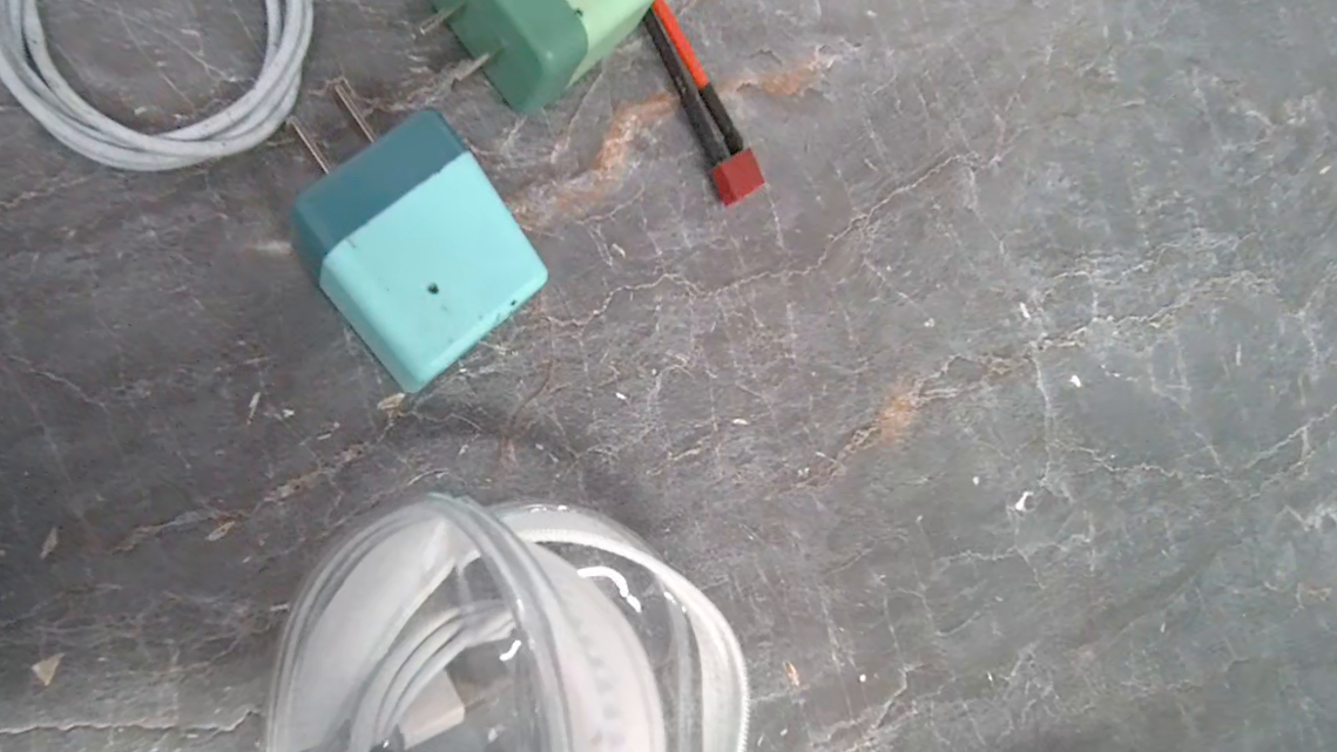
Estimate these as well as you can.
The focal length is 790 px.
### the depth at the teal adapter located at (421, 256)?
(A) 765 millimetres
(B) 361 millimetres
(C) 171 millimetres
(C)

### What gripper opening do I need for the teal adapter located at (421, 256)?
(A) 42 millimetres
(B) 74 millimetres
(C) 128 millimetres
(A)

